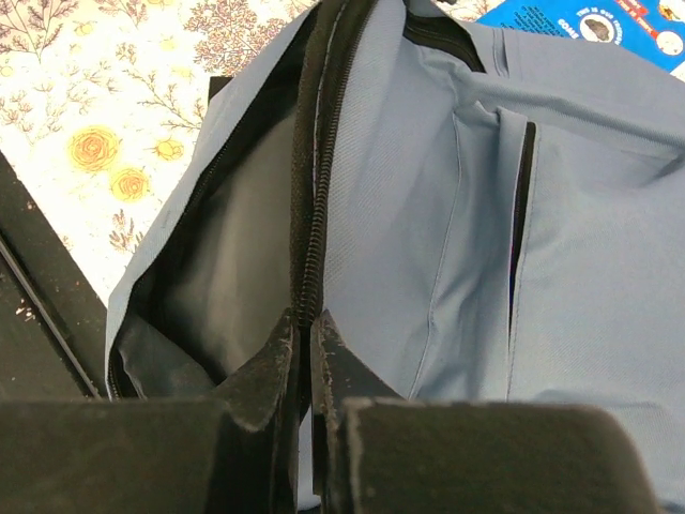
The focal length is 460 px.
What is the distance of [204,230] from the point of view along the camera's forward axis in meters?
0.21

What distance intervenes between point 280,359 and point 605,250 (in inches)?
9.37

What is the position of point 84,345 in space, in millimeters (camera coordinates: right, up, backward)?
(-176, -60, -300)

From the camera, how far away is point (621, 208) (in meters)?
0.28

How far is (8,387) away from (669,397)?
1.278 ft

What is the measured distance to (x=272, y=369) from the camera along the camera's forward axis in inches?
3.64

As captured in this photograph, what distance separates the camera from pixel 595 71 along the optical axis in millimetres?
327

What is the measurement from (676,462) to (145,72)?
1.405ft

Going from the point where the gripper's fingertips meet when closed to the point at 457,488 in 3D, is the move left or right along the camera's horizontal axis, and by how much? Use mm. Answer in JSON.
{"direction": "right", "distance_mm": 20}

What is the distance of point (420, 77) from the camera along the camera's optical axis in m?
0.30

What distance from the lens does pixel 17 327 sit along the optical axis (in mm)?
291

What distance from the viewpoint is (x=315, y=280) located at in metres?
0.13

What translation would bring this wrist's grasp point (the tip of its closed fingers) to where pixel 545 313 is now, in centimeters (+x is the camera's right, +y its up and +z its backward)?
(12.0, -1.0, -10.7)

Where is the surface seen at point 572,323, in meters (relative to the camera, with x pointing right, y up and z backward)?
(0.122, -0.036, -0.256)

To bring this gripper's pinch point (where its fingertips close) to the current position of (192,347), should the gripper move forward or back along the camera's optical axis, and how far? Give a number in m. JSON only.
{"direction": "forward", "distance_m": 0.058}

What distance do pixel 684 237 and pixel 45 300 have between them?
41.2 cm

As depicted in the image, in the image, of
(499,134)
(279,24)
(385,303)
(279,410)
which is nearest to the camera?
(279,410)

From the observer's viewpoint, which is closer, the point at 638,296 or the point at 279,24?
the point at 638,296

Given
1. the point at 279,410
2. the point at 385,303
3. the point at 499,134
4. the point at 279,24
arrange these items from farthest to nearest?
1. the point at 279,24
2. the point at 499,134
3. the point at 385,303
4. the point at 279,410

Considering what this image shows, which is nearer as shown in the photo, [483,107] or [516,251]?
[516,251]

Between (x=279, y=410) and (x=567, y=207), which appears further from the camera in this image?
(x=567, y=207)

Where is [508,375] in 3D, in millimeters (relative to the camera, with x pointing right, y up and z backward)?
(86, -62, -246)

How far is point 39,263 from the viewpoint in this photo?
31.2 centimetres

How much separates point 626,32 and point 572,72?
0.13 meters

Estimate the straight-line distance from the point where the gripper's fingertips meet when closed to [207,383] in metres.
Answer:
0.08

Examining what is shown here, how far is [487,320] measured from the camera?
0.26 m

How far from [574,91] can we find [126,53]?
0.33m
